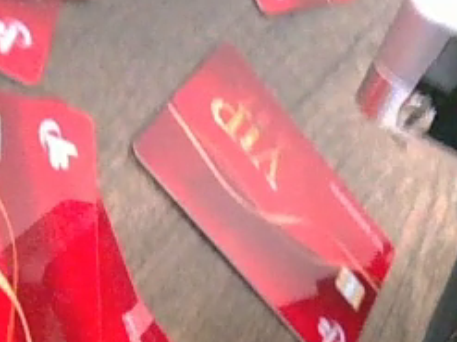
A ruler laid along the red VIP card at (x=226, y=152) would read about 8.6 cm.
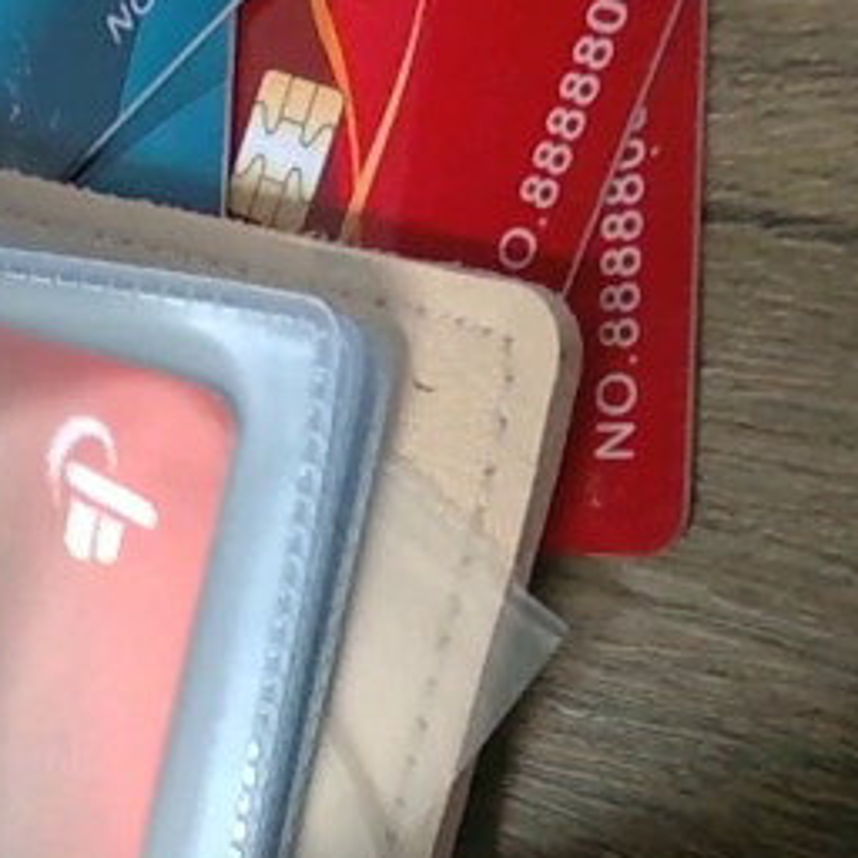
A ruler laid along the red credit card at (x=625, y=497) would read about 3.2 cm.
